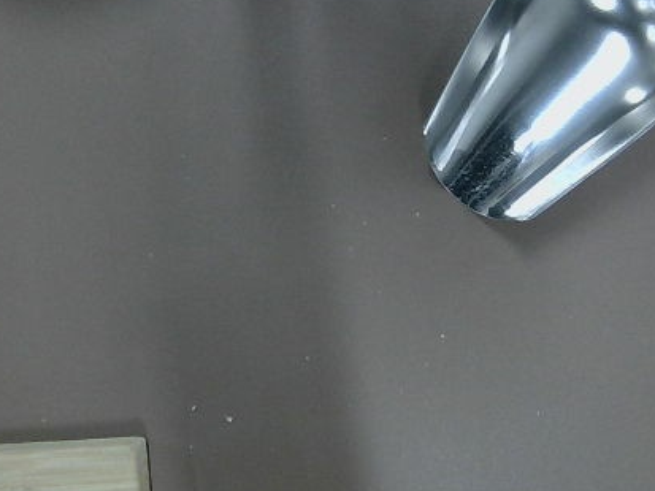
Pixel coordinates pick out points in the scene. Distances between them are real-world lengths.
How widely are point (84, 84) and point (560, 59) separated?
0.806 ft

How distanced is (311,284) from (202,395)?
82 mm

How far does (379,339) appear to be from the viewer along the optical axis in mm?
376

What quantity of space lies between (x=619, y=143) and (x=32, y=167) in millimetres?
300

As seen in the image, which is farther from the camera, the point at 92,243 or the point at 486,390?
the point at 92,243

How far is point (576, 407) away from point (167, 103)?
0.864ft

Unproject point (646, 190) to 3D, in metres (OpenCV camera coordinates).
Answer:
(0.160, -0.028, 0.358)

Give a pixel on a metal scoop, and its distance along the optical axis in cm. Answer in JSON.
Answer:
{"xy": [573, 67], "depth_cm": 34.0}

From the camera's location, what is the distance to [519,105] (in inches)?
13.59

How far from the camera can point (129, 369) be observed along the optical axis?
0.394 metres

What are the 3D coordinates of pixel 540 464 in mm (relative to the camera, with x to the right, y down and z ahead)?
(107, 111, 363)

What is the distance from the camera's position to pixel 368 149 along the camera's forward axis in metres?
0.378

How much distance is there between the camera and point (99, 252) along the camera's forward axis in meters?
0.398

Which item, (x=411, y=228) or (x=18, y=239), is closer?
(x=411, y=228)

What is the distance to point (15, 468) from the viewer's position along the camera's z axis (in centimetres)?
38.4

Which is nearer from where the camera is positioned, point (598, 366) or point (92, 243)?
point (598, 366)

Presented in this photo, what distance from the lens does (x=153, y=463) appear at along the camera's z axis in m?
0.391

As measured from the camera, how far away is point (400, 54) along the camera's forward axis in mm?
377
